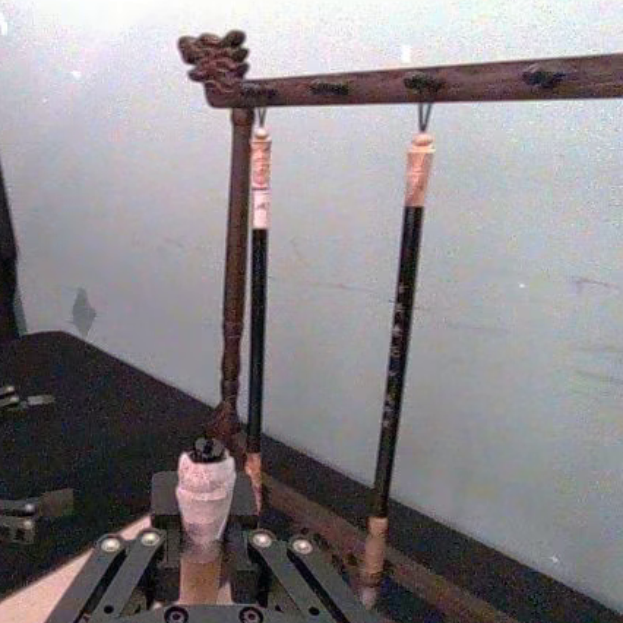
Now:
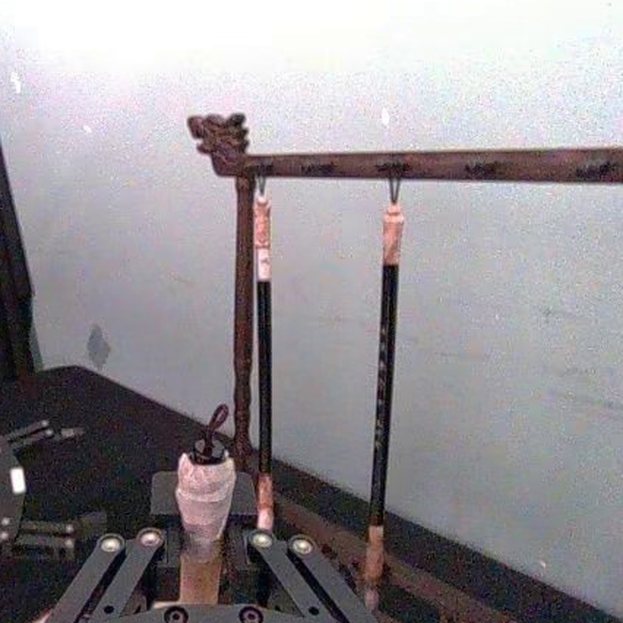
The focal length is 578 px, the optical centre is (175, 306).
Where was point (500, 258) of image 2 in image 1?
[530, 218]
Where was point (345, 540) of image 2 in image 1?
[342, 530]
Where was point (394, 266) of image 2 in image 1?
[418, 209]
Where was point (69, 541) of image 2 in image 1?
[28, 522]
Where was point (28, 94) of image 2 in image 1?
[14, 36]
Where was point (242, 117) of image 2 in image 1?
[240, 36]
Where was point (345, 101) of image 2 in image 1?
[361, 37]
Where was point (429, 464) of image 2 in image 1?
[433, 447]
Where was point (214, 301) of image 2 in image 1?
[206, 265]
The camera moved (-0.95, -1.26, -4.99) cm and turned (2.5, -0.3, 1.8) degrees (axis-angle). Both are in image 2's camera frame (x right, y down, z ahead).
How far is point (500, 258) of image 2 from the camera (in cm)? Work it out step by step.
In image 1: (530, 218)
Lens distortion: small
Without the rotation = (530, 218) rotated by (-2.5, 0.3, -1.8) degrees = (529, 232)
Shift in x = 529 − 500 = 29 px
Pixels from centre = 529 − 175 = 354 px
Depth = (focal length × move right − pixels from centre × move ahead) / shift = (578 × (-0.95) − 354 × (-4.99)) / 29 = (-549.1 − (-1766.46)) / 29 = 1217.36 / 29 = 42.0 cm
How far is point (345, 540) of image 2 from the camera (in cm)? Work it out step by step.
In image 1: (342, 530)
Lens distortion: small
Without the rotation = (342, 530) rotated by (-2.5, 0.3, -1.8) degrees = (356, 554)
Shift in y = 554 − 540 = 14 px
Pixels from centre = 554 − 306 = 248 px
Depth = (focal length × move down − pixels from centre × move ahead) / shift = (578 × (-1.26) − 248 × (-4.99)) / 14 = (-728.28 − (-1237.52)) / 14 = 509.24 / 14 = 36.4 cm
